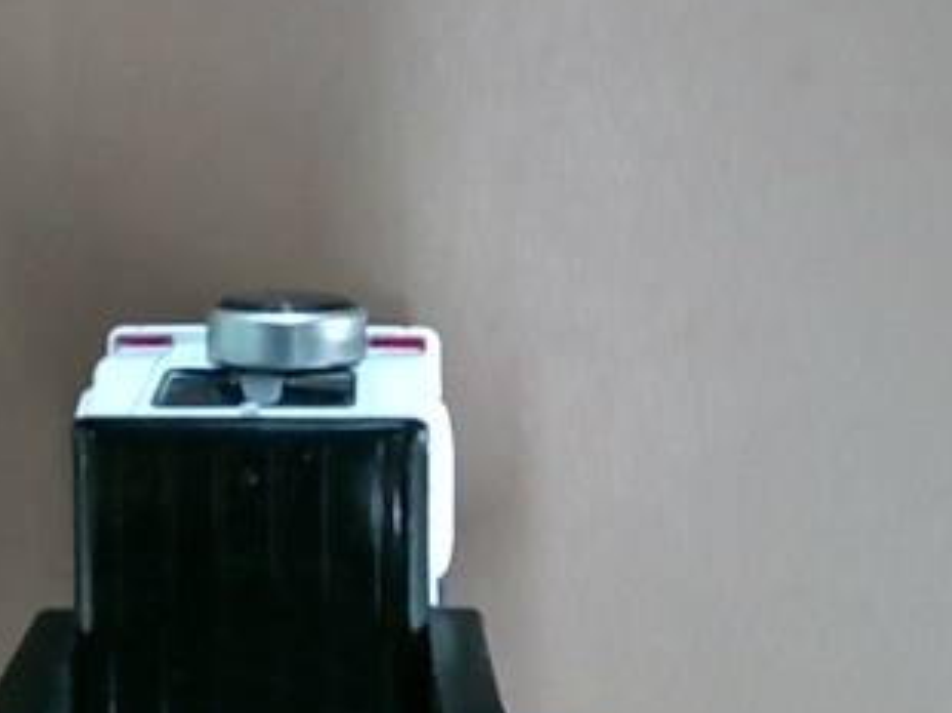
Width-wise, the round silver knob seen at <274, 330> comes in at 1.0 cm.
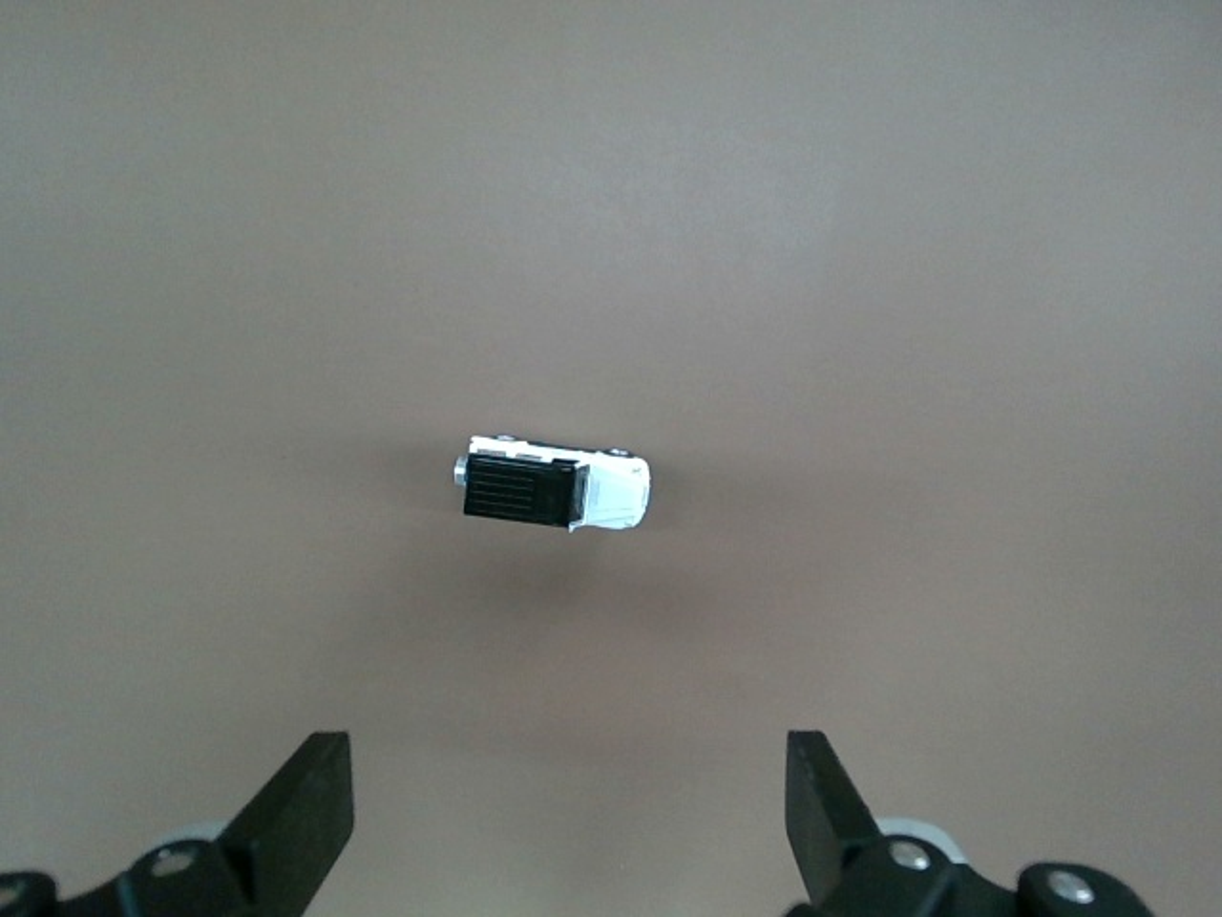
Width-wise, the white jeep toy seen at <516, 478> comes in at 5.4 cm.
